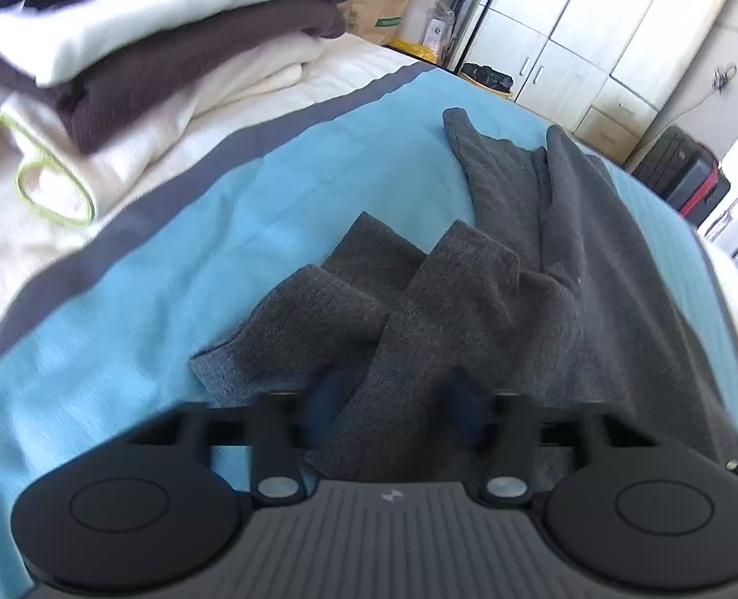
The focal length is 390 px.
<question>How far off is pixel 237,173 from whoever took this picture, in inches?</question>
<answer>9.0 in.</answer>
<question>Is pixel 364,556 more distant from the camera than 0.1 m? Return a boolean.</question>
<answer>False</answer>
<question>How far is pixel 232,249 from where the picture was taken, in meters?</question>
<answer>0.194 m.</answer>
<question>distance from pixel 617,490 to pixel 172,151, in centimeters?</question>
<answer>27.3 cm.</answer>
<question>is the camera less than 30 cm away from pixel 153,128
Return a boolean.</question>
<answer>True</answer>
